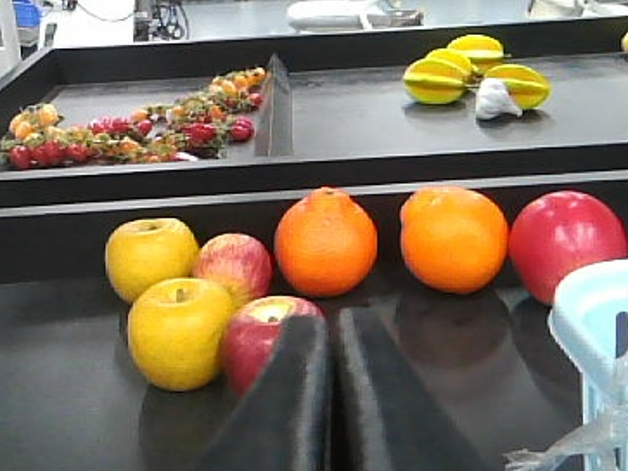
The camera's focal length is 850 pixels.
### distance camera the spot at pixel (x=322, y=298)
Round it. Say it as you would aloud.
Seventy-six centimetres

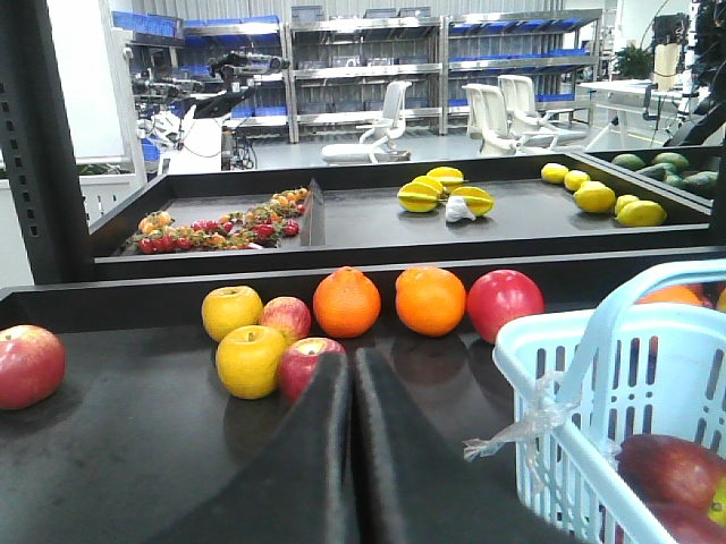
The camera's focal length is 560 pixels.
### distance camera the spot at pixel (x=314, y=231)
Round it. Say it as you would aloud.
One hundred eleven centimetres

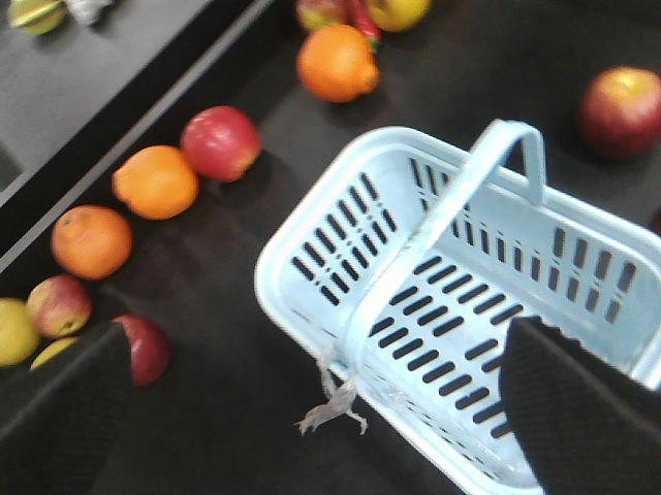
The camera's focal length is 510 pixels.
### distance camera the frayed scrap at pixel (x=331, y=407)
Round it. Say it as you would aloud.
Thirty-five centimetres

